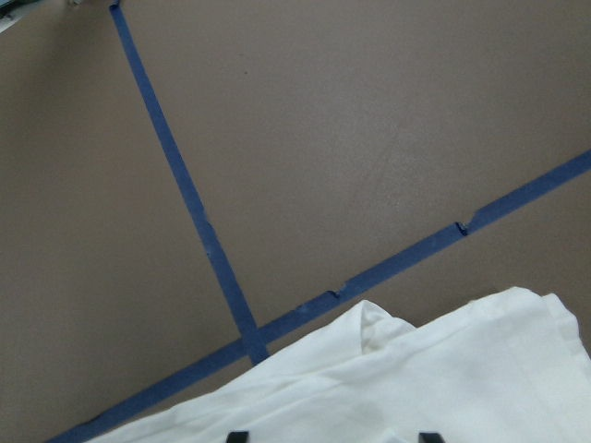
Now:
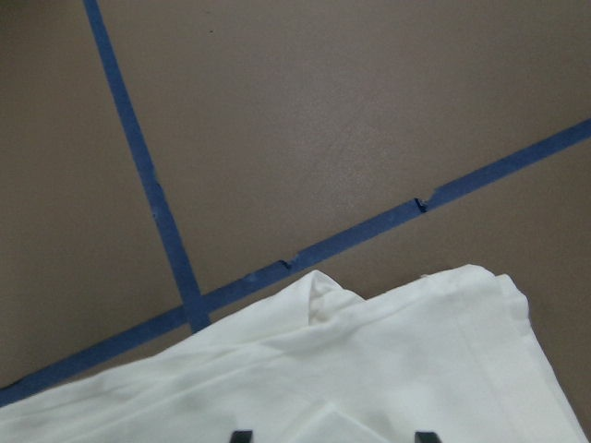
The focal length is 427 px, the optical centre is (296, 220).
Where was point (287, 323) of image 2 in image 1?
[341, 353]
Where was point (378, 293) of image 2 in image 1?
[427, 320]
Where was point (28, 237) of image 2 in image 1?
[96, 281]
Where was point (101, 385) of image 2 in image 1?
[174, 418]
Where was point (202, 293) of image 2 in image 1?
[258, 325]
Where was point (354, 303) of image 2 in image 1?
[404, 331]
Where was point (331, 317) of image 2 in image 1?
[383, 345]
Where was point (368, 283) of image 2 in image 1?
[417, 309]
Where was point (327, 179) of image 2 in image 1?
[367, 208]
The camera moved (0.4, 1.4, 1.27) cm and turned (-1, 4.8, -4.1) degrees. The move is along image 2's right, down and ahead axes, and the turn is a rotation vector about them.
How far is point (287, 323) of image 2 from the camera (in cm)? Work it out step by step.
Same point in image 1: (341, 353)
Lens distortion: small
Without the rotation = (341, 353) rotated by (1, -4.8, 4.1) degrees = (296, 346)
Shift in y = 346 − 323 = 23 px
Pixels from centre = 346 − 220 = 126 px
Depth = (focal length × move down − pixels from centre × move ahead) ÷ shift = (427 × 1.4 − 126 × 1.27) ÷ 23 = (597.8 − 160.02) ÷ 23 = 437.78 ÷ 23 = 19.0 cm
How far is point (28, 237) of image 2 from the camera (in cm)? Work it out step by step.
Same point in image 1: (96, 281)
Lens distortion: small
Without the rotation = (96, 281) rotated by (1, -4.8, 4.1) degrees = (47, 260)
Shift in y = 260 − 237 = 23 px
Pixels from centre = 260 − 220 = 40 px
Depth = (focal length × move down − pixels from centre × move ahead) ÷ shift = (427 × 1.4 − 40 × 1.27) ÷ 23 = (597.8 − 50.8) ÷ 23 = 547 ÷ 23 = 23.8 cm
